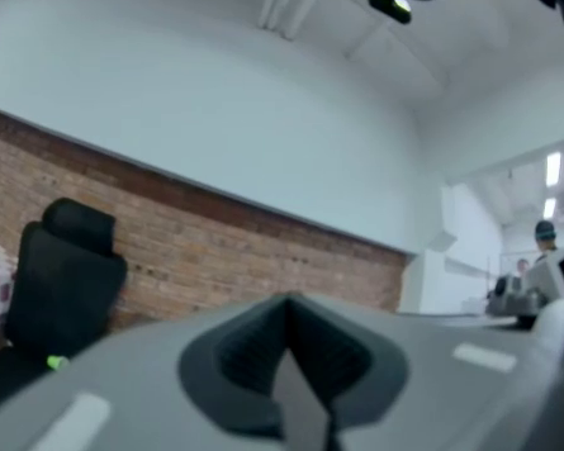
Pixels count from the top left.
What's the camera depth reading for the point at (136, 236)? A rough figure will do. 751mm
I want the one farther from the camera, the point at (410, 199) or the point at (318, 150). the point at (410, 199)
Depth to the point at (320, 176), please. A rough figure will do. 1034mm
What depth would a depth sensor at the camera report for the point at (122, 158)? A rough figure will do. 667mm
